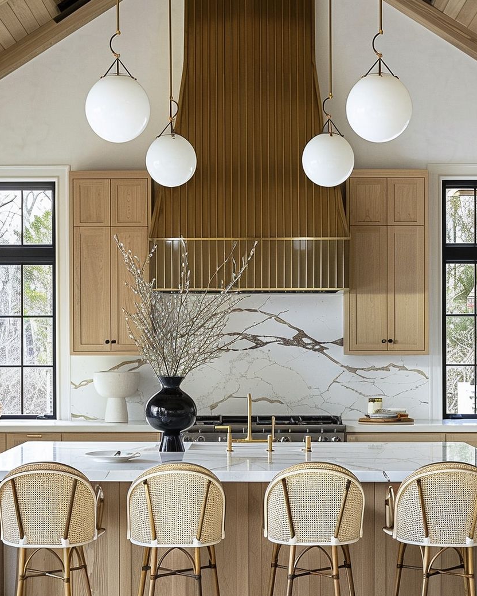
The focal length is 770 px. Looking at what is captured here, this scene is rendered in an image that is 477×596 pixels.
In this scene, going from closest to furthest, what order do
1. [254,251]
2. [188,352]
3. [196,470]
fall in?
[196,470] < [188,352] < [254,251]

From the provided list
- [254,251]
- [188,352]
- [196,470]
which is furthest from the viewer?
[254,251]

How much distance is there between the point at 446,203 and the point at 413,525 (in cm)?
343

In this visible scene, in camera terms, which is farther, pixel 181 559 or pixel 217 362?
pixel 217 362

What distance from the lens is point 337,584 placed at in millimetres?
3235

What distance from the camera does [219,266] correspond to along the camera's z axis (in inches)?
214

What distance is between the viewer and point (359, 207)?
5.66 m

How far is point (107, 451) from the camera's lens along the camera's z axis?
12.7 feet

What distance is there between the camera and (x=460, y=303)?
6097 millimetres

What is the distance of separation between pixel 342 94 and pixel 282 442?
2.73 m

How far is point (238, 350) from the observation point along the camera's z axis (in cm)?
597

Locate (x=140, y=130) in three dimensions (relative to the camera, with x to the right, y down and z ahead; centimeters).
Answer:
(-41, -70, 322)

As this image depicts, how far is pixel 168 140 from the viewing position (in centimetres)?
361

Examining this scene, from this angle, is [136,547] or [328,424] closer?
[136,547]

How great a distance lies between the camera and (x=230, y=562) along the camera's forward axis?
3.65m

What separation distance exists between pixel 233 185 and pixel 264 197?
0.24 metres

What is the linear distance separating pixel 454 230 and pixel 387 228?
75 cm

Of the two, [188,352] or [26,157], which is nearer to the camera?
[188,352]

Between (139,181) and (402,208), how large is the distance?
1942mm

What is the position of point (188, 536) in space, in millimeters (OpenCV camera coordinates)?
(-208, 986, 3190)

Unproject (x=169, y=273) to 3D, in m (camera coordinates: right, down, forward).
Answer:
(-0.49, -0.18, 5.50)

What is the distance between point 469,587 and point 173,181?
2261 millimetres

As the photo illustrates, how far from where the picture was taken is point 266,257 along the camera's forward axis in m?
5.47
